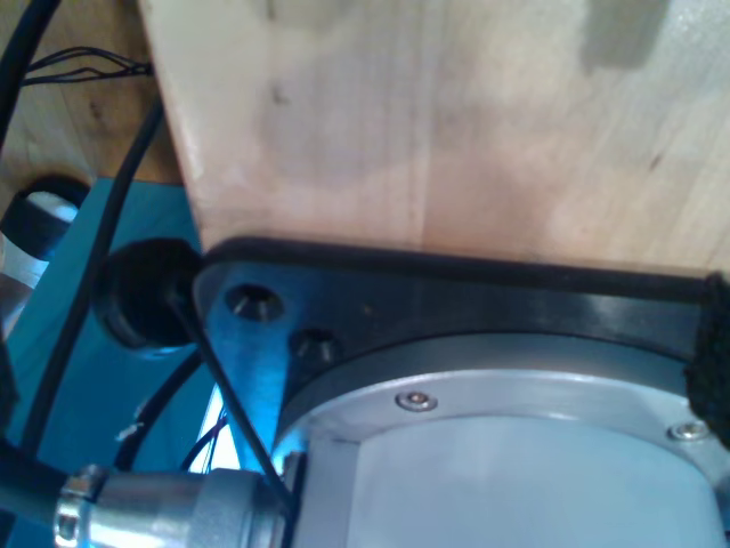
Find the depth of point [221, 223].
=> 13.3 cm.
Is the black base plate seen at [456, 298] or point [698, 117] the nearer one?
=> Point [698, 117].
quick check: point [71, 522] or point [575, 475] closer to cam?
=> Point [575, 475].
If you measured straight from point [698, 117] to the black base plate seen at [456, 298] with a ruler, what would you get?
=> 5.1 cm.
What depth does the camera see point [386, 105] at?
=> 10.9 cm.
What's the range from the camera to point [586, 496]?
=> 12.5 cm.
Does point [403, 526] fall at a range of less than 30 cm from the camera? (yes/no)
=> Yes.
